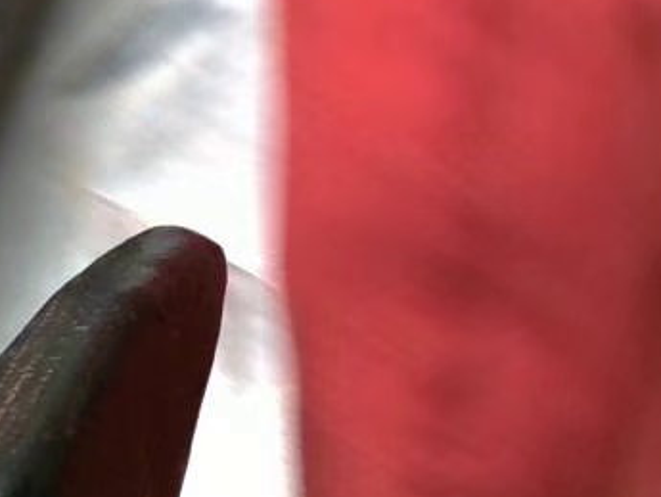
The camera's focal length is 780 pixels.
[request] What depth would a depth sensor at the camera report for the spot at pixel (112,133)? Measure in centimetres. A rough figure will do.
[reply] 86
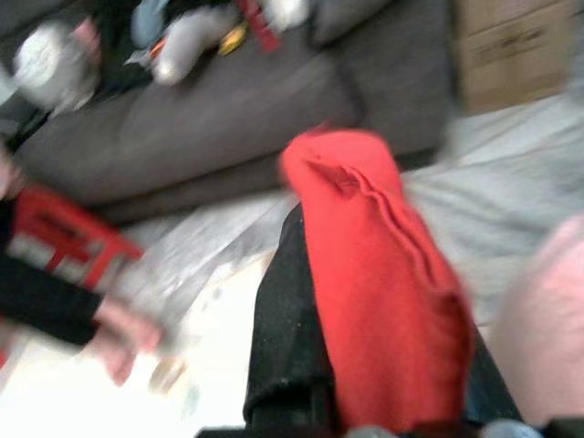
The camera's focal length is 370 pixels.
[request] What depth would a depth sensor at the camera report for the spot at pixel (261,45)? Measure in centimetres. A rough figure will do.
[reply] 85
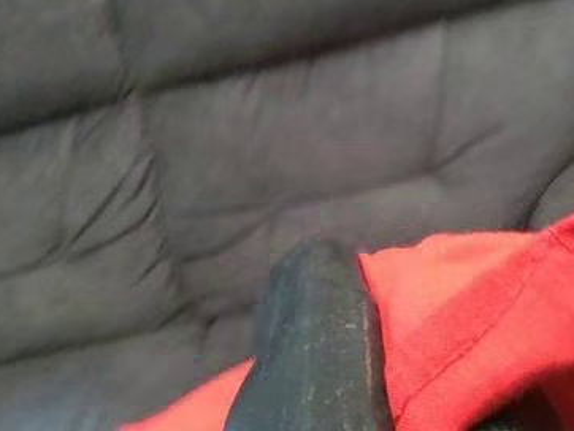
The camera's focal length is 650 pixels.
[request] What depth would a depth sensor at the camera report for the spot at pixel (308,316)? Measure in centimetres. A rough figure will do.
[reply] 7
